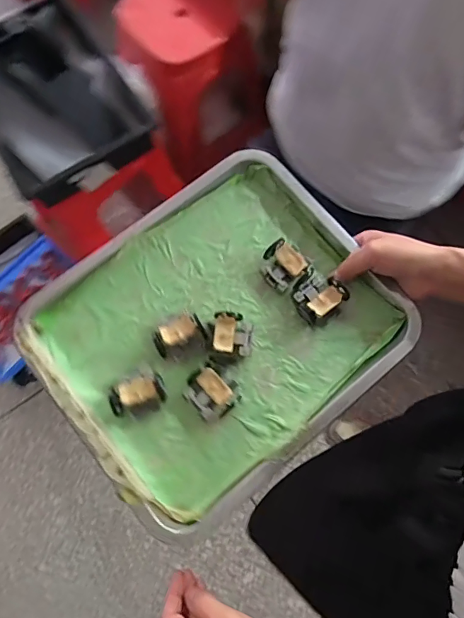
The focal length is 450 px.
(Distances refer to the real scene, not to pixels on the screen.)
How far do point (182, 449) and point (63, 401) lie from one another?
0.376 ft

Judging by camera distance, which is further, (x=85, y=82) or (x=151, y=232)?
(x=85, y=82)

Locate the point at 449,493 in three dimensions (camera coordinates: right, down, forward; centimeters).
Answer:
(16.7, 14.2, 34.4)

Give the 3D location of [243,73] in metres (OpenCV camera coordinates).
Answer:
(0.036, -0.727, 1.386)

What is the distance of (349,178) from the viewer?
78.5cm

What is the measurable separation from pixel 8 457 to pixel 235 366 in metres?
1.24

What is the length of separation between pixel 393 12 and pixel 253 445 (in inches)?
25.77

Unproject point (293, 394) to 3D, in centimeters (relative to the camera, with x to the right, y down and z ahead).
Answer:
(5.8, 8.0, 42.3)

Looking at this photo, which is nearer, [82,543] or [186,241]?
[186,241]

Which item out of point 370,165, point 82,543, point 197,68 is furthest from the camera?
point 82,543

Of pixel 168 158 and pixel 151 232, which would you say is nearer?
pixel 151 232

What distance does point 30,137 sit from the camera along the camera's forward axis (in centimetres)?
104.3

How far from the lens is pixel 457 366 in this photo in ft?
4.46

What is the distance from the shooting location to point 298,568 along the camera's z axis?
2.093ft

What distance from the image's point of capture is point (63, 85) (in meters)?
1.01

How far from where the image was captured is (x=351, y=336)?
1.437 feet

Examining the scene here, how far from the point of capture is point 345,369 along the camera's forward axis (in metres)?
0.43

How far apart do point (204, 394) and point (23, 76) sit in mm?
935

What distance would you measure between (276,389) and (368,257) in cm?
15.0

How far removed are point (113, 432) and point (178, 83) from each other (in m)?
1.06

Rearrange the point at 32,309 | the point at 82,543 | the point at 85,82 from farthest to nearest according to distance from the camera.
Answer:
the point at 82,543
the point at 85,82
the point at 32,309

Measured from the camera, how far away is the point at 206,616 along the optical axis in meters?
0.35

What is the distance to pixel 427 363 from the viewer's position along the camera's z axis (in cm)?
137.7
